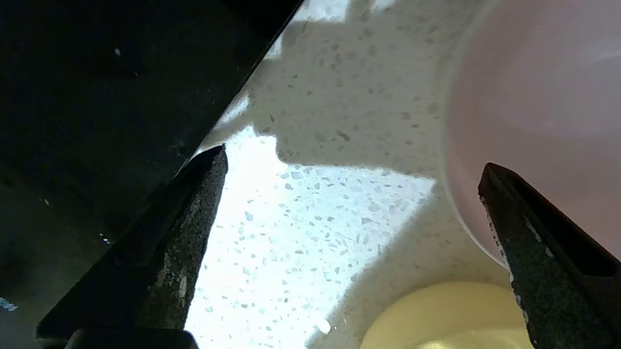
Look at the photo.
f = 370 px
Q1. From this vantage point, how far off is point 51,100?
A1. 157 millimetres

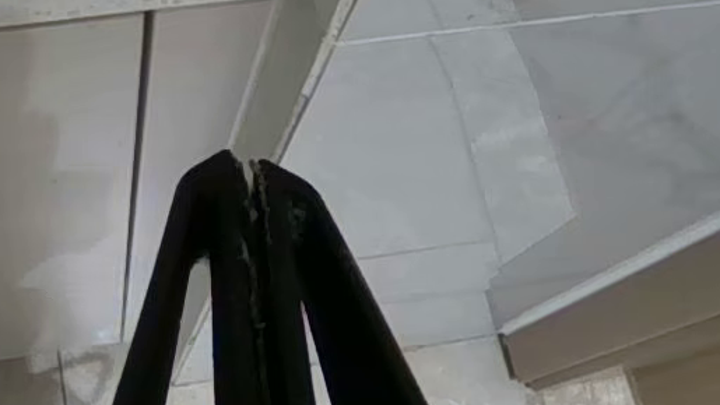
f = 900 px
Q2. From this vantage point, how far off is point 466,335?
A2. 1023 millimetres

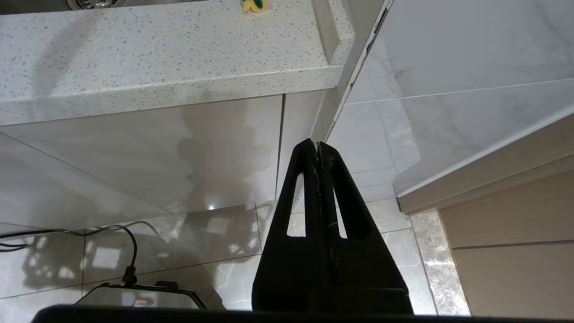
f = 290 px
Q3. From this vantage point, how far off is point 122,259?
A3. 916 millimetres

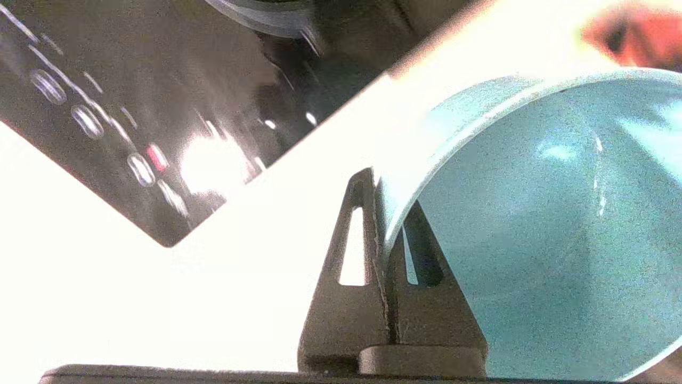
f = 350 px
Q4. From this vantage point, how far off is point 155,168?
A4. 271 millimetres

